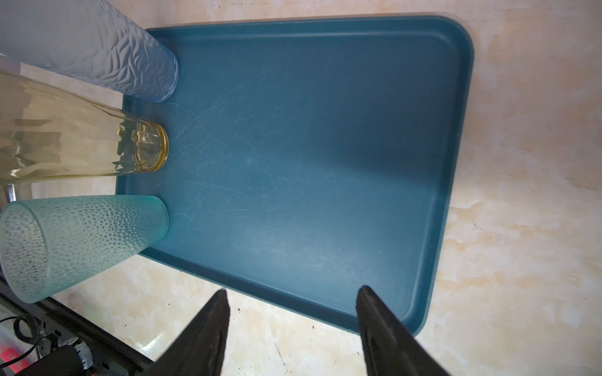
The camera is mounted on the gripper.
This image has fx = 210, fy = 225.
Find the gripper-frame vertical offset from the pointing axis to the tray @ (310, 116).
up: 1.7 inches

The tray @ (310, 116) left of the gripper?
no

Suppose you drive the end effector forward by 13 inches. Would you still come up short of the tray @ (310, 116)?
no

